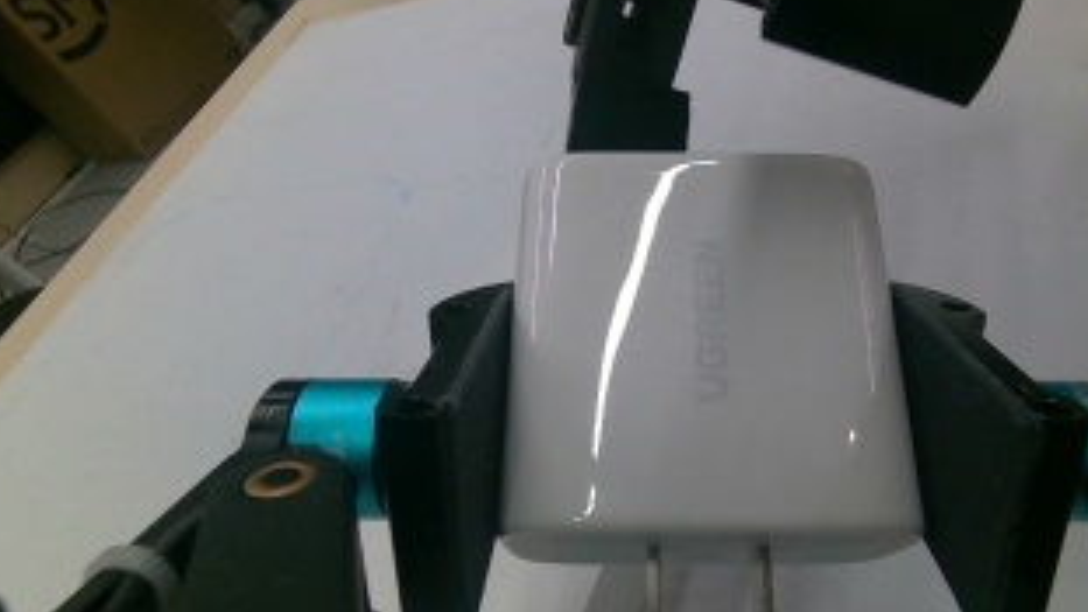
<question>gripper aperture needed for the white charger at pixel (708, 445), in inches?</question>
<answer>1.6</answer>
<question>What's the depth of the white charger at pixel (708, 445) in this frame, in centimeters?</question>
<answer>7.4</answer>
